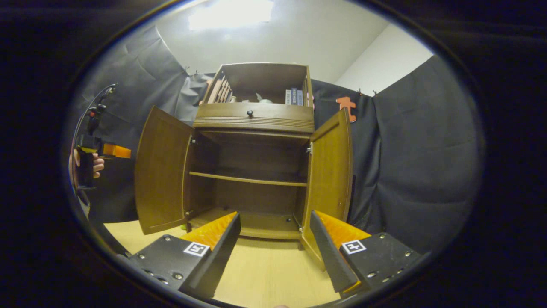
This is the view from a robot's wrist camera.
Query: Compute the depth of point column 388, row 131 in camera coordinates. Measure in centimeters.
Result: ~79.3 centimeters.
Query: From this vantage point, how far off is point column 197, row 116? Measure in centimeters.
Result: ~54.4 centimeters.
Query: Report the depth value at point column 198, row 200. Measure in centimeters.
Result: ~60.1 centimeters.
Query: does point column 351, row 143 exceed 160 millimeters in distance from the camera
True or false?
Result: True.
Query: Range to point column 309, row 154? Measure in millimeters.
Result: ~559 millimeters.
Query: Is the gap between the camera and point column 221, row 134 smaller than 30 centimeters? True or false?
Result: False.
